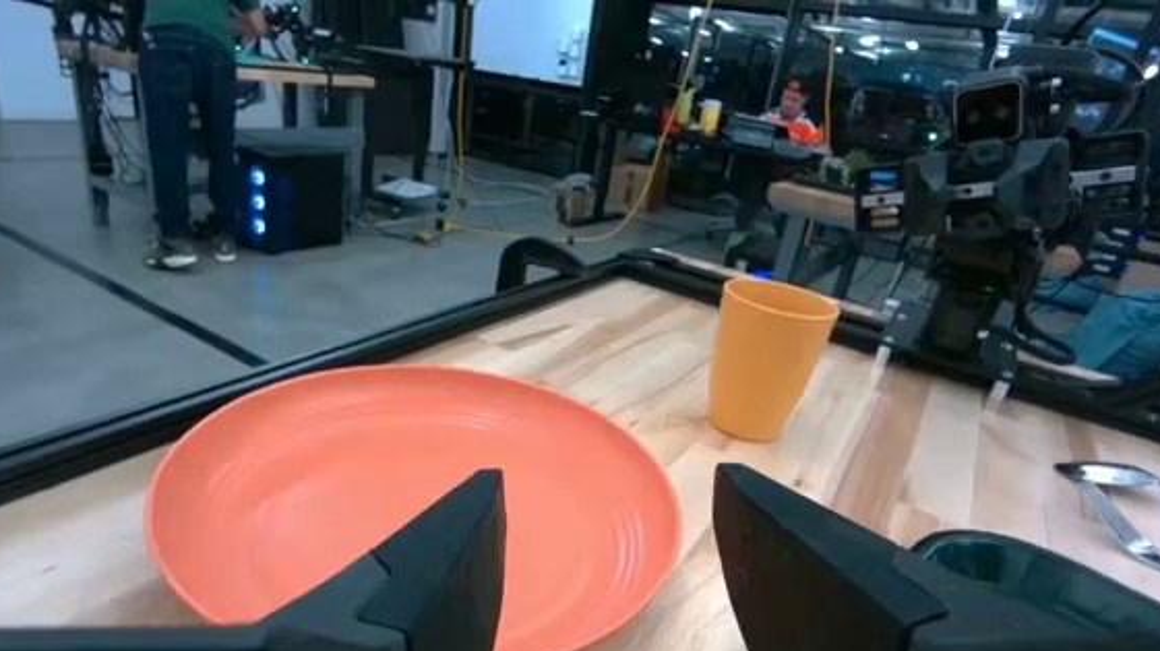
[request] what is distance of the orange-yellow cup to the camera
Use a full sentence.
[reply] The estimated depth of the orange-yellow cup from the camera is 43.6 centimeters.
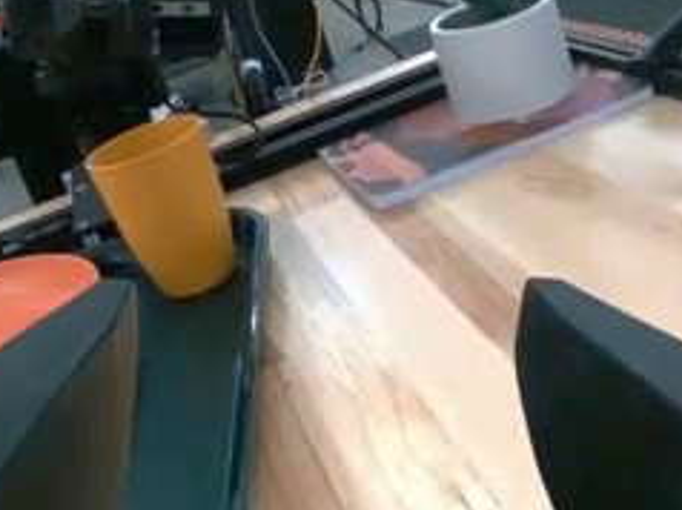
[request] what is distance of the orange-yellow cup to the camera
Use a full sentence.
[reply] The estimated depth of the orange-yellow cup from the camera is 57.4 centimeters.
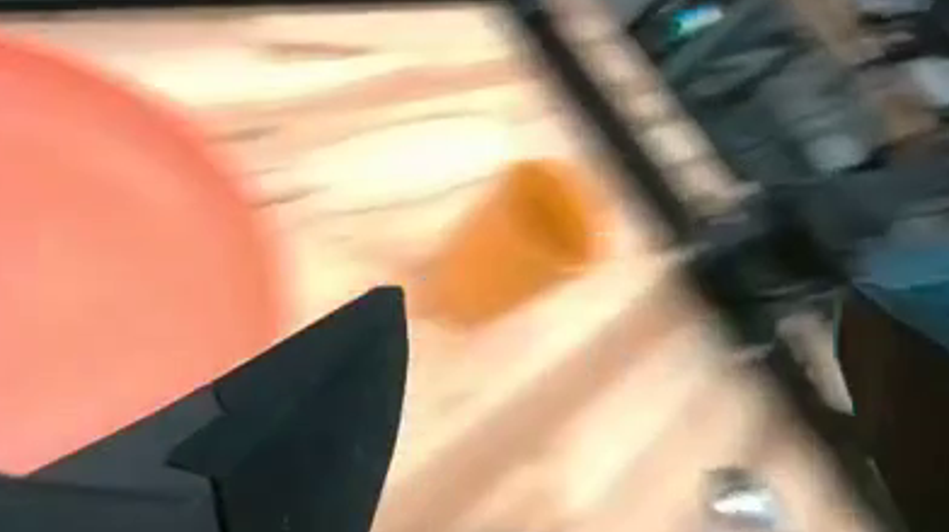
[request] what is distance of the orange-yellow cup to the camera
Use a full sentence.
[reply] The estimated depth of the orange-yellow cup from the camera is 44.0 centimeters.
